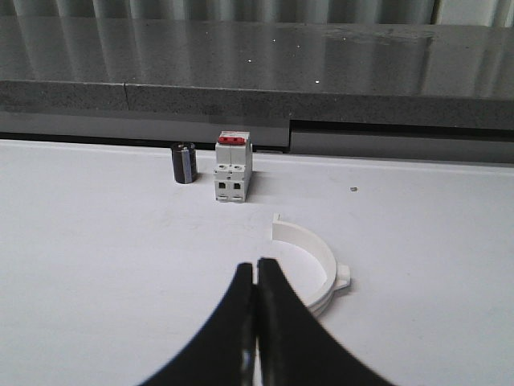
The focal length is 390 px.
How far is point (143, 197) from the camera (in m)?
0.477
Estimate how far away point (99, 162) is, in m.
0.556
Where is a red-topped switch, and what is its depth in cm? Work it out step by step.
Location: (234, 168)
Endpoints: (231, 201), (235, 131)
Span in pixels = sqrt((235 - 231)**2 + (201 - 131)**2) = 70 px
Real span ~ 8.2 cm
Distance from the camera = focal length * real span / span in pixels = 390 * 8.2 / 70 = 45.7 cm
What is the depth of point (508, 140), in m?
0.527
